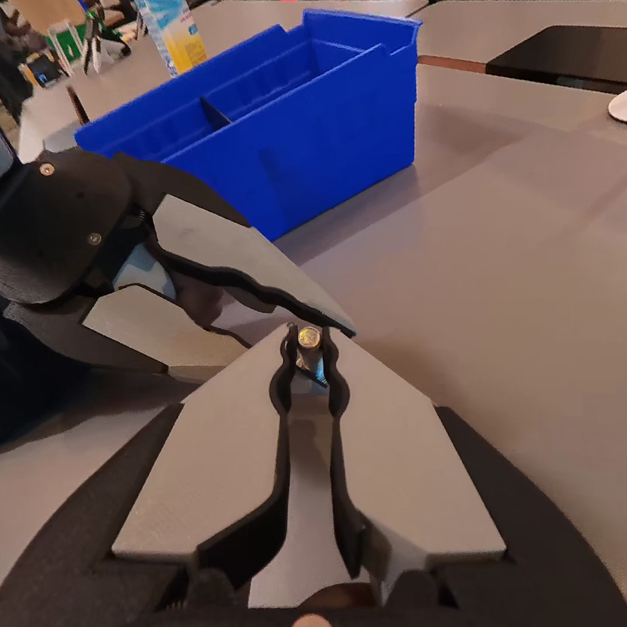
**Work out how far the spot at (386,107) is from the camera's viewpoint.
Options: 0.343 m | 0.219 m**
0.343 m

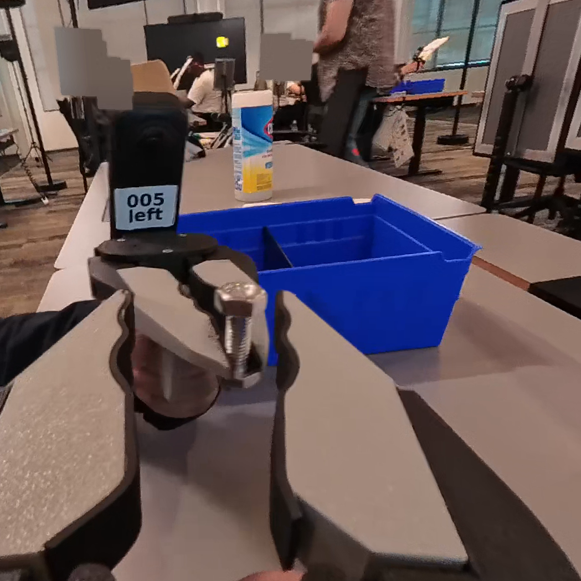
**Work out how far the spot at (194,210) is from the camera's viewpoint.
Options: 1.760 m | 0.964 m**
0.964 m

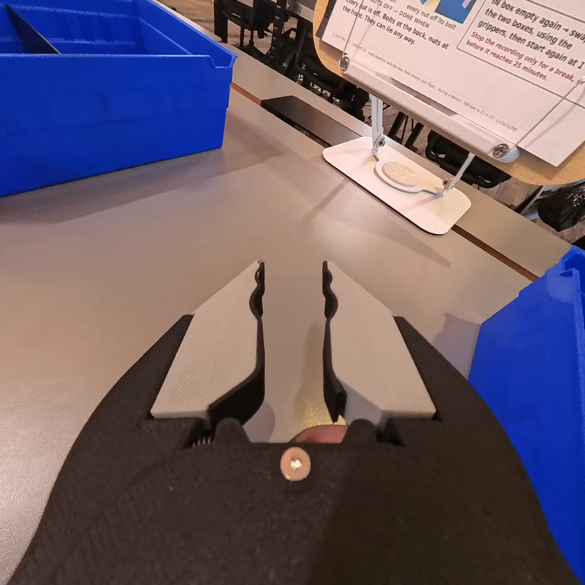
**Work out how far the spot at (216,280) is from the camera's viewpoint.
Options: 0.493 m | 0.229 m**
0.229 m

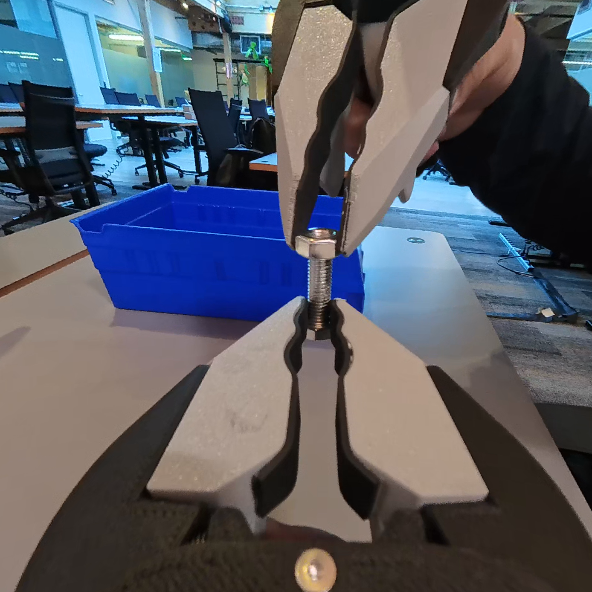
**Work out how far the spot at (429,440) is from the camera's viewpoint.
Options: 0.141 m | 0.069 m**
0.069 m

